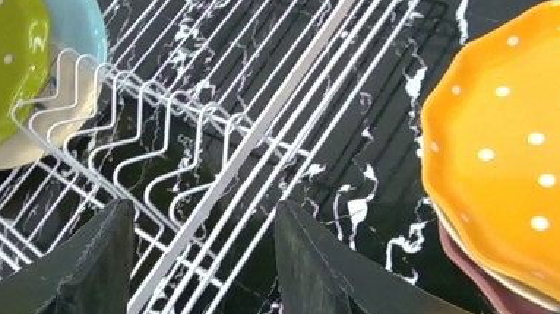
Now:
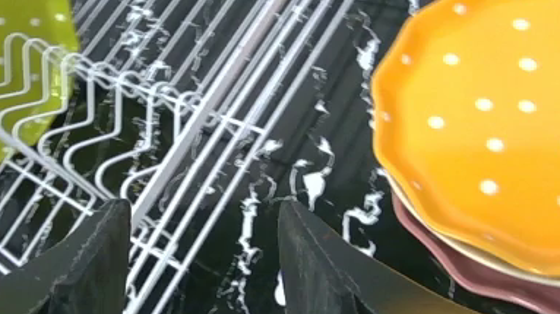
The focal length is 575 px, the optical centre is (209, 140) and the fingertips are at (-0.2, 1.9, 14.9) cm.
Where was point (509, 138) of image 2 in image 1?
out of view
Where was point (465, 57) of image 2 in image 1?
[518, 90]
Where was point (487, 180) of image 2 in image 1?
[538, 216]
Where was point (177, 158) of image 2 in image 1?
[227, 179]
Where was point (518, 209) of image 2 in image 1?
out of view
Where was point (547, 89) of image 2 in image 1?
out of view
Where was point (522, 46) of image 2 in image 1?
out of view
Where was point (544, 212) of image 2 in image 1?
out of view
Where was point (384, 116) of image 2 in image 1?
[433, 146]
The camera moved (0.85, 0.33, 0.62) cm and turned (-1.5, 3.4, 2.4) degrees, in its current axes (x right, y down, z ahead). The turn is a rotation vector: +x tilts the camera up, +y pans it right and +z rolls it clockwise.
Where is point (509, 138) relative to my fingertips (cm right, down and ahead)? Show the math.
Match in image 1: out of view, so can't triangulate
Depth by eye: about 30.4 cm
Right of the camera: about 16.1 cm
Down from the camera: about -0.1 cm
From the fingertips = (right, down, depth) - fingertips = (16.1, -0.1, 30.4) - (-0.2, 1.9, 14.9) = (16.3, -2.0, 15.5) cm
Between the fingers? no
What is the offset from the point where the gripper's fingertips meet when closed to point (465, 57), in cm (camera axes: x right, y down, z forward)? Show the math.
Match in image 1: (518, 90)
Lens distortion: small
Corrected for the turn = (518, 90) rotated by (1.5, -3.4, -2.4) degrees = (474, 65)
Shift in x = 474 - 465 = 9 px, too small to triangulate
Depth by eye: about 33.9 cm
Right of the camera: about 15.3 cm
Down from the camera: about -4.9 cm
From the fingertips = (right, down, depth) - fingertips = (15.3, -4.9, 33.9) - (-0.2, 1.9, 14.9) = (15.5, -6.8, 19.0) cm
Between the fingers? no
